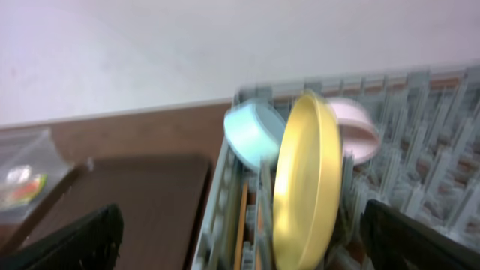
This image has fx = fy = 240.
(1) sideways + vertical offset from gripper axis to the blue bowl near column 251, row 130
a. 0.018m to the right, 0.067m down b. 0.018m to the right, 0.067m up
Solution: a
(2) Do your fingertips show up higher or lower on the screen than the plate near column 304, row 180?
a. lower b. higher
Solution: a
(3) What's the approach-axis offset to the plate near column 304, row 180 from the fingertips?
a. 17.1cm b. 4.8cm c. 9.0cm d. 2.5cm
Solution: a
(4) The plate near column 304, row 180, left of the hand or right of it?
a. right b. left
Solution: a
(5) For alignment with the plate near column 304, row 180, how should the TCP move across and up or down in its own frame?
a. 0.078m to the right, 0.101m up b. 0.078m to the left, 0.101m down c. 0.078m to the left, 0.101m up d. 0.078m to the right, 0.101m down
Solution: d
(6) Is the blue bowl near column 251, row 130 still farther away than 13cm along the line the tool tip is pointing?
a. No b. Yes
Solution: b
